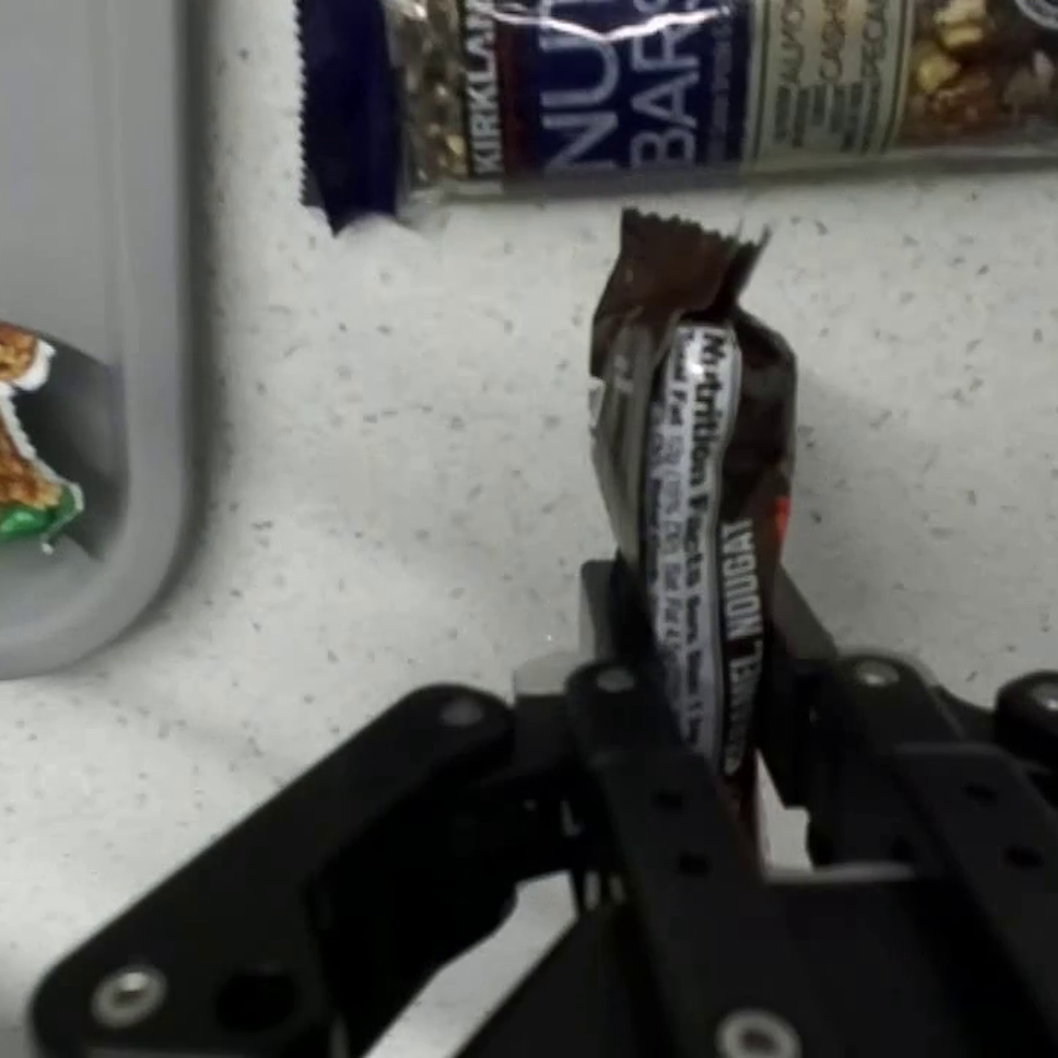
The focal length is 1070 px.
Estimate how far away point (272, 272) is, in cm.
20.7
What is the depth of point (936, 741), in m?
0.107
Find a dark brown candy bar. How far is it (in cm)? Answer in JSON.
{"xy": [692, 365], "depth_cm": 12.8}
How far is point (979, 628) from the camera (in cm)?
22.9
